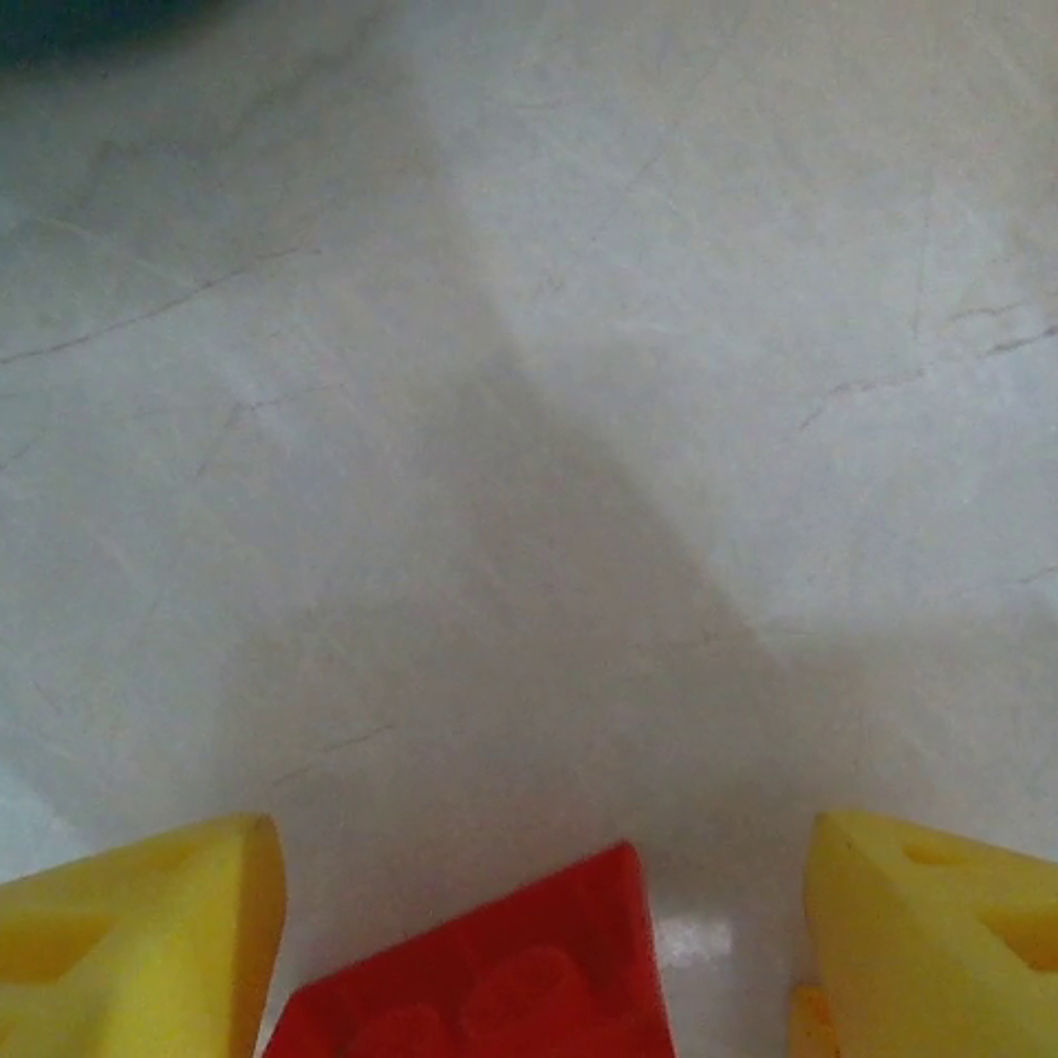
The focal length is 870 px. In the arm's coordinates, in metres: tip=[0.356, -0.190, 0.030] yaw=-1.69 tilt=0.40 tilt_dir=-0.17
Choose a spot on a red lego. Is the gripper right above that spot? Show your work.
Red lego: at (486, 981)
Going straight down, the gripper lands at: (540, 814)
Error right in the image ≈ -0.006 m
Error up in the image ≈ -0.015 m
Image right, in the arm's axes = (cos(yaw), sin(yaw)) = (cos(-1.69), sin(-1.69)) = (-0.119, -0.993)
Image up, in the arm's axes = (-sin(yaw), cos(yaw)) = (0.993, -0.119)
Move = error right × image right + error up × image up = -0.006 × (-0.119, -0.993) + (-0.015) × (0.993, -0.119) = (-0.014, 0.008) m
Goal = tip + move = (0.356, -0.190) + (-0.014, 0.008) = (0.342, -0.182) m
Distance to move = √((-0.014)² + 0.008²) = 0.016 m
Lined up (within 0.02 m)? 0.016 < 0.02, so yes
